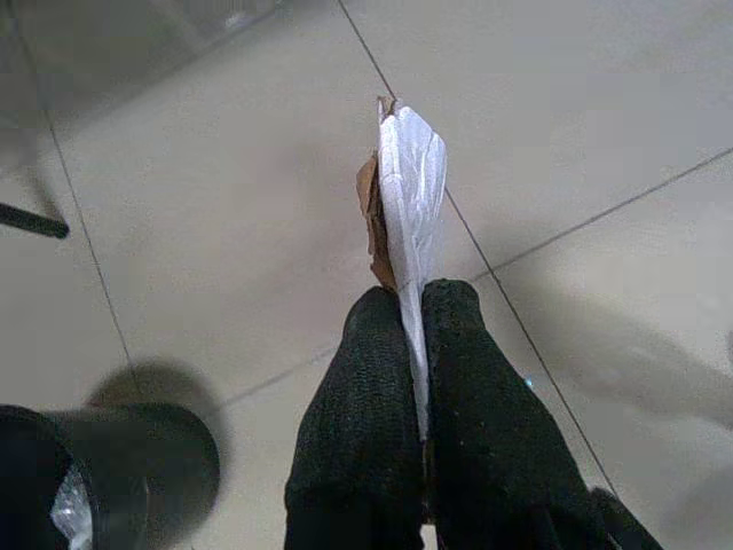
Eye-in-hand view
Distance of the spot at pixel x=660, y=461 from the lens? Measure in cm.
57.0 cm.
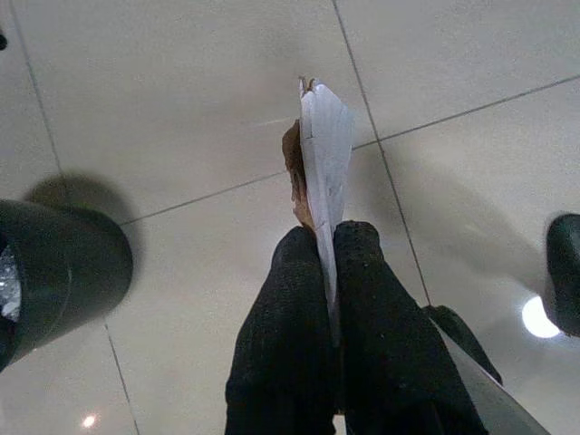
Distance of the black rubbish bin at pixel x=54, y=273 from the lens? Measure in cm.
46.2 cm.
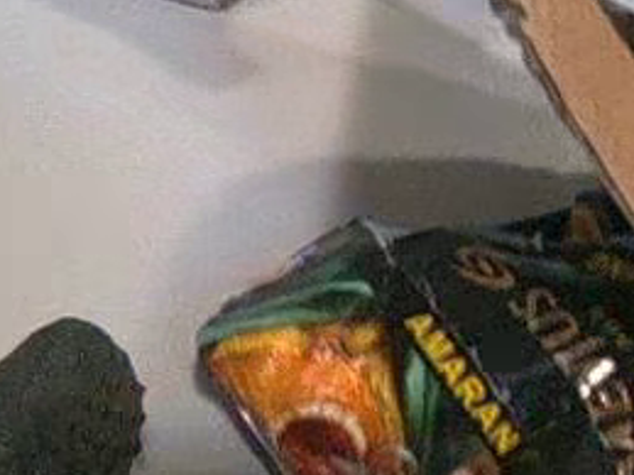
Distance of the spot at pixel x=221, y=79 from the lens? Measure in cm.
18.3 cm.
